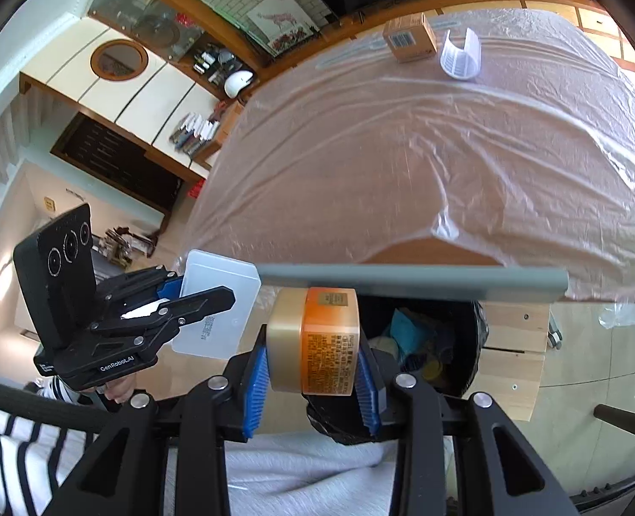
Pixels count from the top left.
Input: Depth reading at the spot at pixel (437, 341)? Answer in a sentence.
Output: The spot at pixel (437, 341) sits 34.9 cm from the camera.
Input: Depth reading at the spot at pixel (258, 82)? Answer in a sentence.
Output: The spot at pixel (258, 82) sits 157.2 cm from the camera.
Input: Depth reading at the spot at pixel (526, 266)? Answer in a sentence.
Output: The spot at pixel (526, 266) sits 11.5 cm from the camera.
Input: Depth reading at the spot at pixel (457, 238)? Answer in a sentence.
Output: The spot at pixel (457, 238) sits 14.8 cm from the camera.
